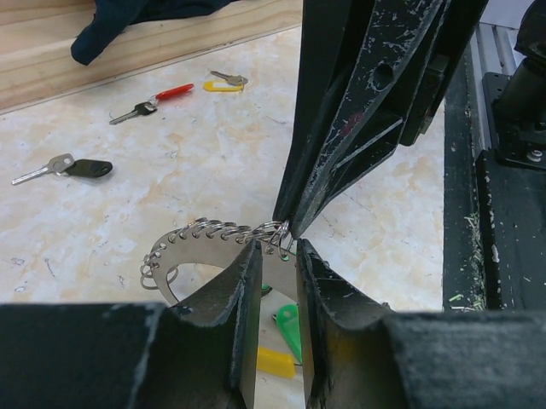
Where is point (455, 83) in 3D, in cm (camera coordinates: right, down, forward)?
(26.3, -18.0, 48.9)

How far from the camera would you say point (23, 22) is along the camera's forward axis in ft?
1.591

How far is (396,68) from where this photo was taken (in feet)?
0.396

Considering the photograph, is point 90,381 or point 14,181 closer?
point 90,381

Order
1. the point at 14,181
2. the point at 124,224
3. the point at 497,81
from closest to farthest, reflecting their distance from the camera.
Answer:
the point at 124,224, the point at 14,181, the point at 497,81

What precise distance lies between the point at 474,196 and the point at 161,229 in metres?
0.311

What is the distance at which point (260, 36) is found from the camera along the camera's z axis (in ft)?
1.690

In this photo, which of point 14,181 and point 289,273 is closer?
point 289,273

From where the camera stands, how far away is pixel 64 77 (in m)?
0.372

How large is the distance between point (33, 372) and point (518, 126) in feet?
1.562

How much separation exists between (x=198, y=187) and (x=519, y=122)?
37.1 cm

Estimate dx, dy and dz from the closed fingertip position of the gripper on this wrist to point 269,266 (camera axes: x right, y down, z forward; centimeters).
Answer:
(-0.5, 1.1, 1.7)

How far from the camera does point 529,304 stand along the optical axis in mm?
249

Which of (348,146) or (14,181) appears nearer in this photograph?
(348,146)

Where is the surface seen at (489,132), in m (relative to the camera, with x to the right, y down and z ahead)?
(0.250, -0.086, 0.389)

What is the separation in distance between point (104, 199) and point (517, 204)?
15.00 inches

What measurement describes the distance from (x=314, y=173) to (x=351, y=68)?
0.147ft

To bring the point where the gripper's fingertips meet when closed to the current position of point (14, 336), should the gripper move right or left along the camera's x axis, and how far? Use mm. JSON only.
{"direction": "left", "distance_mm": 27}

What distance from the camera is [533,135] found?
0.372 meters

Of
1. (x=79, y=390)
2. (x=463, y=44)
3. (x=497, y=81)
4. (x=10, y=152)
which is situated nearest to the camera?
(x=79, y=390)

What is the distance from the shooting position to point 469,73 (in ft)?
1.643

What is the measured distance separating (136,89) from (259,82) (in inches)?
5.97

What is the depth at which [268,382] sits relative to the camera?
20.6 centimetres

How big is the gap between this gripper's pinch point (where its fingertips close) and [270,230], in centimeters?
1.2

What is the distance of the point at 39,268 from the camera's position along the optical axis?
0.244 metres

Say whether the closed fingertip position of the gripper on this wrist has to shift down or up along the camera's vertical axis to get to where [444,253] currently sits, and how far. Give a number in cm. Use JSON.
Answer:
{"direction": "down", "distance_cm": 2.4}

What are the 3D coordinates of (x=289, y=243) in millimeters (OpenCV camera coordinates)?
(6, 18, 161)
